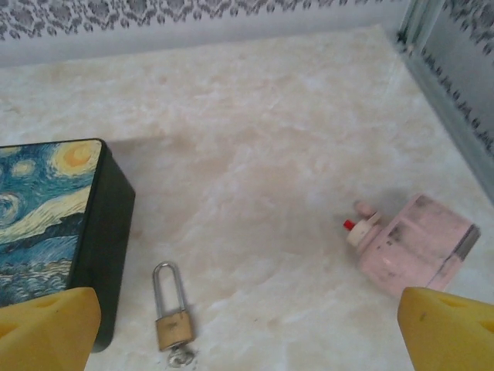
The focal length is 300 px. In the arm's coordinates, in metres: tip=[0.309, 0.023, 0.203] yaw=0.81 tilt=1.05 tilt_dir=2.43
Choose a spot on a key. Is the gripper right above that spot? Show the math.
Key: pixel (181, 357)
Where the gripper would land: (265, 360)
Gap right in the picture ≈ -0.072 m
Gap up in the picture ≈ 0.003 m
Picture right, in the arm's axes = (cos(yaw), sin(yaw)) = (cos(0.81), sin(0.81)) = (0.689, 0.724)
Picture up, in the arm's axes = (-sin(yaw), cos(yaw)) = (-0.724, 0.689)
Move = gap right · picture right + gap up · picture up = -0.072 · (0.689, 0.724) + 0.003 · (-0.724, 0.689) = (-0.052, -0.050) m
Goal = tip + move = (0.309, 0.023) + (-0.052, -0.050) = (0.257, -0.027) m
Length of the move = √((-0.052)² + (-0.050)²) = 0.072 m
Lined up (within 0.02 m)? 0.072 ≥ 0.02, so no
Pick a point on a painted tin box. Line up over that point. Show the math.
Painted tin box: pixel (54, 225)
Where the gripper would land: (265, 360)
Gap right in the picture ≈ -0.162 m
Gap up in the picture ≈ 0.087 m
Picture right, in the arm's axes = (cos(yaw), sin(yaw)) = (cos(0.81), sin(0.81)) = (0.689, 0.724)
Picture up, in the arm's axes = (-sin(yaw), cos(yaw)) = (-0.724, 0.689)
Move = gap right · picture right + gap up · picture up = -0.162 · (0.689, 0.724) + 0.087 · (-0.724, 0.689) = (-0.175, -0.057) m
Goal = tip + move = (0.309, 0.023) + (-0.175, -0.057) = (0.134, -0.034) m
Length of the move = √((-0.175)² + (-0.057)²) = 0.184 m
Lined up before moving (within 0.02 m)? 0.184 ≥ 0.02, so no
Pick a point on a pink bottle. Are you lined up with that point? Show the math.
Pink bottle: pixel (413, 246)
Where the gripper would land: (265, 360)
Gap right in the picture ≈ 0.124 m
Gap up in the picture ≈ 0.076 m
Picture right, in the arm's axes = (cos(yaw), sin(yaw)) = (cos(0.81), sin(0.81)) = (0.689, 0.724)
Picture up, in the arm's axes = (-sin(yaw), cos(yaw)) = (-0.724, 0.689)
Move = gap right · picture right + gap up · picture up = 0.124 · (0.689, 0.724) + 0.076 · (-0.724, 0.689) = (0.030, 0.142) m
Goal = tip + move = (0.309, 0.023) + (0.030, 0.142) = (0.339, 0.165) m
Length of the move = √(0.030² + 0.142²) = 0.145 m
Lined up (within 0.02 m)? 0.145 ≥ 0.02, so no
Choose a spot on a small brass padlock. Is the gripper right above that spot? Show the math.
Small brass padlock: pixel (171, 310)
Where the gripper would land: (265, 360)
Gap right in the picture ≈ -0.085 m
Gap up in the picture ≈ 0.042 m
Picture right, in the arm's axes = (cos(yaw), sin(yaw)) = (cos(0.81), sin(0.81)) = (0.689, 0.724)
Picture up, in the arm's axes = (-sin(yaw), cos(yaw)) = (-0.724, 0.689)
Move = gap right · picture right + gap up · picture up = -0.085 · (0.689, 0.724) + 0.042 · (-0.724, 0.689) = (-0.089, -0.033) m
Goal = tip + move = (0.309, 0.023) + (-0.089, -0.033) = (0.220, -0.010) m
Length of the move = √((-0.089)² + (-0.033)²) = 0.095 m
Lined up (within 0.02 m)? 0.095 ≥ 0.02, so no
